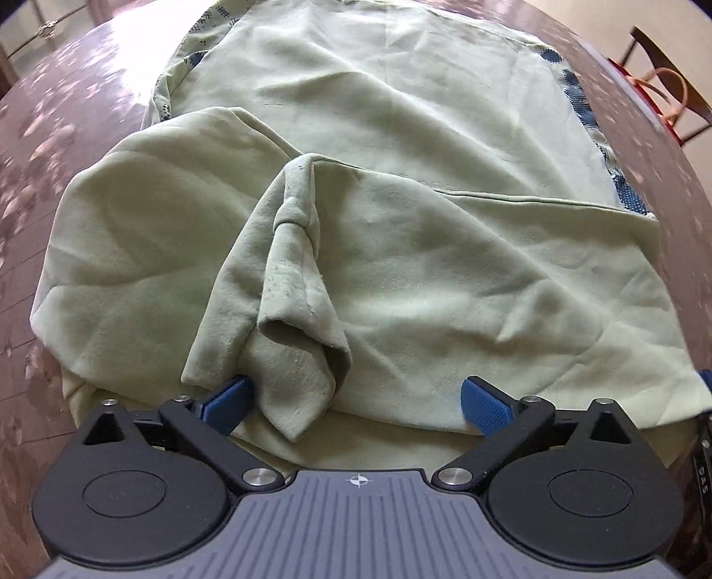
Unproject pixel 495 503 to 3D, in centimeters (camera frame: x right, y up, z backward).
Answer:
(2.6, -3.9, -5.0)

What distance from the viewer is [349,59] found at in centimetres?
27.8

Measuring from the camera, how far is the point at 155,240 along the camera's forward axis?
0.156 meters

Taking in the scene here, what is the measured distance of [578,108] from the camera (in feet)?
1.089

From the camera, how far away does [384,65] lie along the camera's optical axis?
27.9cm

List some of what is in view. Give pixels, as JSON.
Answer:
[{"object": "desk", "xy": [27, 187]}]

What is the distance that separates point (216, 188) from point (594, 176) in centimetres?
37.2

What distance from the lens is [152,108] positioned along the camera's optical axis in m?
0.225

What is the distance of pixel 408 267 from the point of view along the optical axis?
7.72 inches

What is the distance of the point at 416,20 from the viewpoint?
0.351 meters

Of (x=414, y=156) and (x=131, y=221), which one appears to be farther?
(x=414, y=156)

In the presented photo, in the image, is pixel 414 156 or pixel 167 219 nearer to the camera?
pixel 167 219

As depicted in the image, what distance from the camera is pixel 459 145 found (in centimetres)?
24.1

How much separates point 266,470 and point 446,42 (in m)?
0.477

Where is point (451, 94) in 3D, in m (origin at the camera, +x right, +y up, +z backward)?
(0.095, 0.207, -0.281)

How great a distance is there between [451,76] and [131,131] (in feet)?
1.076

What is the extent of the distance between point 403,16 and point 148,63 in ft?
1.149

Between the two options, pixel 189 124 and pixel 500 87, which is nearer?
pixel 189 124
